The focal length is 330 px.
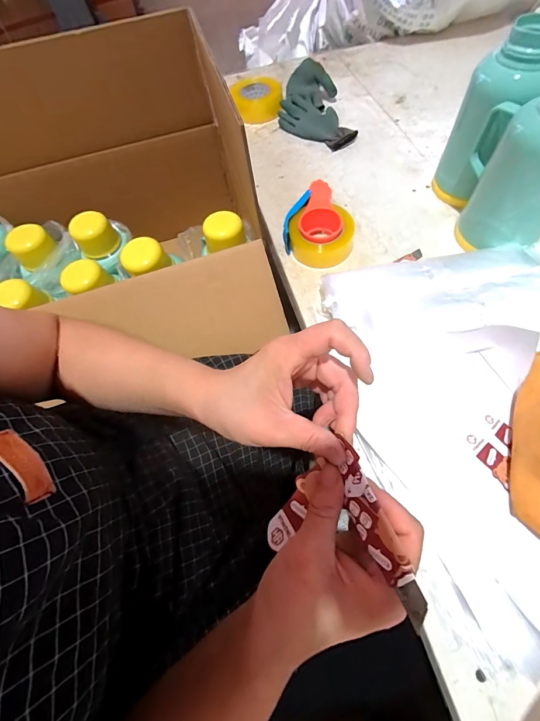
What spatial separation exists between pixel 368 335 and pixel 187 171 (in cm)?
69.6

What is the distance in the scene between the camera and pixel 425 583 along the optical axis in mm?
384

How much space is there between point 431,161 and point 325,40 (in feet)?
2.53

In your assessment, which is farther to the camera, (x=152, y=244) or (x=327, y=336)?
(x=152, y=244)

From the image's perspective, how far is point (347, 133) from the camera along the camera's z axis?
0.72m

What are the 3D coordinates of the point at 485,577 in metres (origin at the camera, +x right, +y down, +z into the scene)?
(0.230, 0.225, 0.357)

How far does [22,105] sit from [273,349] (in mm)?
857

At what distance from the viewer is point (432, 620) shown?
37.5cm

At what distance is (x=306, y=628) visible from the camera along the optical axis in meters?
0.21

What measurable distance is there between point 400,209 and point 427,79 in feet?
1.68

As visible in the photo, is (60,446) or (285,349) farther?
(60,446)

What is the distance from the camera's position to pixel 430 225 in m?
0.59

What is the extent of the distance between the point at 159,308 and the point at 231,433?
41.0cm

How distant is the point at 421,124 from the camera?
0.72 m

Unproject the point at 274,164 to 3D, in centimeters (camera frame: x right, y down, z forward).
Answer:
(1.2, -46.1, 71.5)

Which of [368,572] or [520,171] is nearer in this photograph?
[368,572]

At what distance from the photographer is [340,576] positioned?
0.705 ft

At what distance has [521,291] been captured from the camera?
1.423ft

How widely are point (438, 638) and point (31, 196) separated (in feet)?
3.78

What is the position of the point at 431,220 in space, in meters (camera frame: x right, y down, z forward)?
(0.323, -0.281, 0.601)

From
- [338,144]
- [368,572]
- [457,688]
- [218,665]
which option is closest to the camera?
[368,572]

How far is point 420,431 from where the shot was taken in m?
0.42

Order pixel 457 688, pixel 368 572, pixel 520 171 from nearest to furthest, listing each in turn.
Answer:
pixel 368 572 < pixel 457 688 < pixel 520 171
